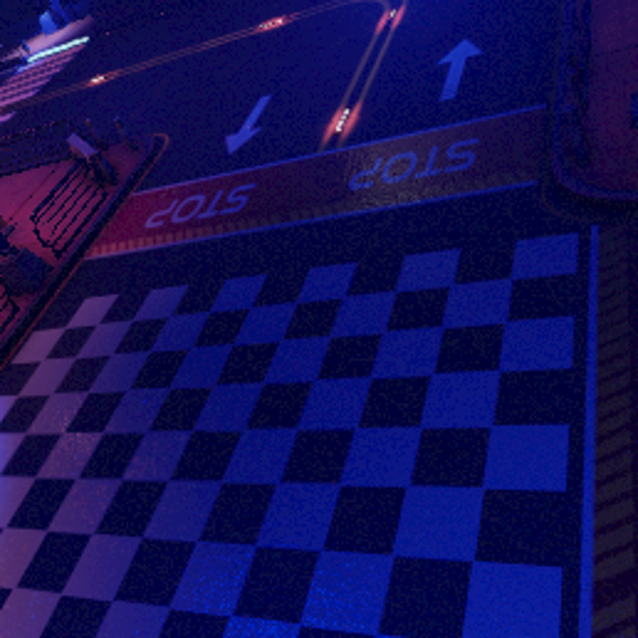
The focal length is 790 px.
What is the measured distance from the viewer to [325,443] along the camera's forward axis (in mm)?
11118

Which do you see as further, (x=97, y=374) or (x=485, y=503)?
(x=97, y=374)

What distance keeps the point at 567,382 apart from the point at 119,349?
8.15 meters

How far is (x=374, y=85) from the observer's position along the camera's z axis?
19142 millimetres

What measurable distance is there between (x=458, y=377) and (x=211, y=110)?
46.2 ft

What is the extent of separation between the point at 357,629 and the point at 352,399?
334 centimetres

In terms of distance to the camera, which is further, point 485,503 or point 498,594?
point 485,503

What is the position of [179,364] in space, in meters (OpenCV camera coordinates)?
(-2.46, 0.73, 13.73)

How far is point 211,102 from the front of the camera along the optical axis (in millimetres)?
22769

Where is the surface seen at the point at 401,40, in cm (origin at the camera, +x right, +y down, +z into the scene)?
(216, -747, 2056)

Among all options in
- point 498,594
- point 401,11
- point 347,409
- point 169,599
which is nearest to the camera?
point 498,594

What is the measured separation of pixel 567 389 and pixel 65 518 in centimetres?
737

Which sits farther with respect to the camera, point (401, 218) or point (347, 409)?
point (401, 218)

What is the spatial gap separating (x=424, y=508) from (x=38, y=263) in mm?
11575

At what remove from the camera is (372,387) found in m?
11.6

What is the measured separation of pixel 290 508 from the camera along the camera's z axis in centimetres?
1054

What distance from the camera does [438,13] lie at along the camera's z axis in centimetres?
2095

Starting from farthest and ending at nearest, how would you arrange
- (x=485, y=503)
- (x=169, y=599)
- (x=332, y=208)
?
(x=332, y=208) > (x=169, y=599) > (x=485, y=503)

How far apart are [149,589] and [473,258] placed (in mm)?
6810

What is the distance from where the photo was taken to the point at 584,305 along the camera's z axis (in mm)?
11178

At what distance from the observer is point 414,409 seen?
11.0 meters

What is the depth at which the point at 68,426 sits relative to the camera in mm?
13643

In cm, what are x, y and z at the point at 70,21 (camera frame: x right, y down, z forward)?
(-1341, -1610, 3991)
